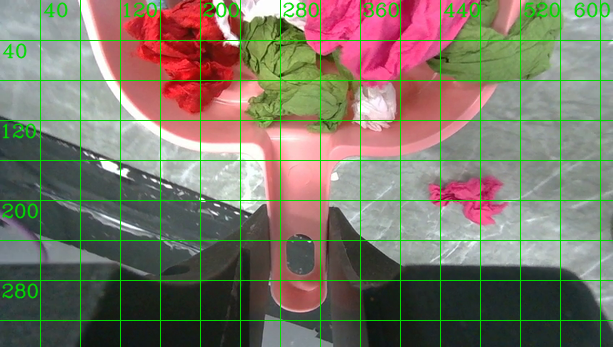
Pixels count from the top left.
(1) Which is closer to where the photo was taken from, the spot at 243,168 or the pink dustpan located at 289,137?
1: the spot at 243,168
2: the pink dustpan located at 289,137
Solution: 2
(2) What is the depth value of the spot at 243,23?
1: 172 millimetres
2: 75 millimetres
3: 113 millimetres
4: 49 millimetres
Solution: 3
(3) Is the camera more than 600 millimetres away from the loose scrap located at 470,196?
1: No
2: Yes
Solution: 1
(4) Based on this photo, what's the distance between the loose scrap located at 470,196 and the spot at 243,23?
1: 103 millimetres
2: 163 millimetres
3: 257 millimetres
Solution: 3
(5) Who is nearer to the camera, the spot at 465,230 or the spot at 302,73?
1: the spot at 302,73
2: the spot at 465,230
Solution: 1
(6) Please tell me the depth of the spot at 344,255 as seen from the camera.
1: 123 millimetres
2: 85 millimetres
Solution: 2
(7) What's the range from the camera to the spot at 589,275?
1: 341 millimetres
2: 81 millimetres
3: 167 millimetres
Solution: 1
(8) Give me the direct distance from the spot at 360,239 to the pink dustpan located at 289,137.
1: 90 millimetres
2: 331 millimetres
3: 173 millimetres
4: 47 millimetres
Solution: 4
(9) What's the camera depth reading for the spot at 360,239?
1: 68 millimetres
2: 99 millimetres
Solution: 2
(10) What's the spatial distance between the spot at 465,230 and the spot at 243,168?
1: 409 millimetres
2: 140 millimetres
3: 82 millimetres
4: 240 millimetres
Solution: 4
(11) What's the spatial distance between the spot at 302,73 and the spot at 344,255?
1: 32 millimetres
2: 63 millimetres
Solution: 2
